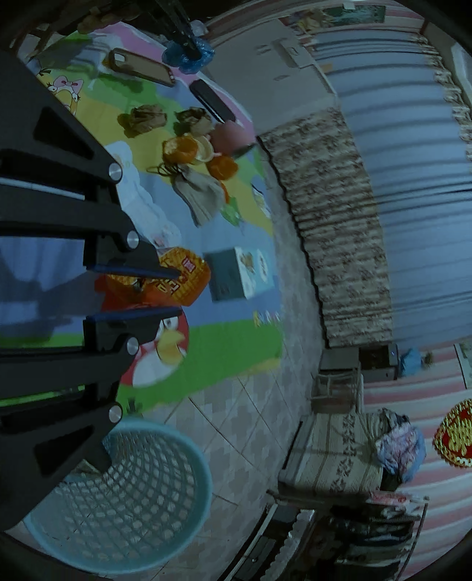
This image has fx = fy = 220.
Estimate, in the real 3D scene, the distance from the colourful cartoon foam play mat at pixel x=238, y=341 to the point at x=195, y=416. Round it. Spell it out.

Seventy centimetres

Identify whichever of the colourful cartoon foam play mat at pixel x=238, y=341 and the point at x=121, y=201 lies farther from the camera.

The colourful cartoon foam play mat at pixel x=238, y=341

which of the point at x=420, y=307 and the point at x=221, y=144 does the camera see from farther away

The point at x=420, y=307

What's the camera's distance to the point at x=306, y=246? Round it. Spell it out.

Two hundred forty-four centimetres

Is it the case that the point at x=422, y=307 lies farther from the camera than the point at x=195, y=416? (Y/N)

Y

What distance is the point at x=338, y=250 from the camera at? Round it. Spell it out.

Two hundred twenty-eight centimetres

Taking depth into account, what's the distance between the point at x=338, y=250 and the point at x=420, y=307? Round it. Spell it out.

One hundred twenty-nine centimetres

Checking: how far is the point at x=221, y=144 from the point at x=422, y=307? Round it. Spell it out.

Two hundred eighty-seven centimetres

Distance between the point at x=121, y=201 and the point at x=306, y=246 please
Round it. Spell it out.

Two hundred forty-seven centimetres

